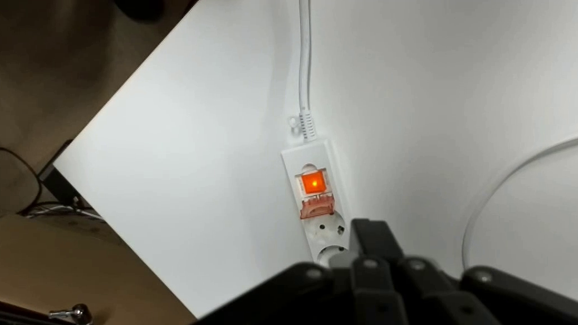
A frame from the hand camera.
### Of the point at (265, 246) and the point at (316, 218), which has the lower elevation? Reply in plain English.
The point at (265, 246) is lower.

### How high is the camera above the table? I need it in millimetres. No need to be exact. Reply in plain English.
The camera is at 425 mm.

